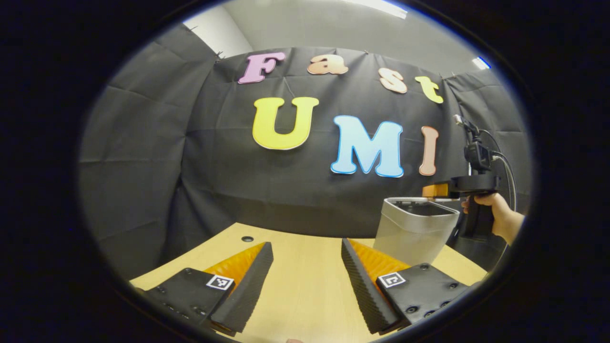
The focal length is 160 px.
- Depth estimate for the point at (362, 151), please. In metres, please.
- 0.654 meters
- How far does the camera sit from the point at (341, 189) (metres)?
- 0.662 meters
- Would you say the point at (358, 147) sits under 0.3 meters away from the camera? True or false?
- False
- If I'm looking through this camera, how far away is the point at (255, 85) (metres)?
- 0.707 meters
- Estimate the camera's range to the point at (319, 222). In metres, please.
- 0.675 meters
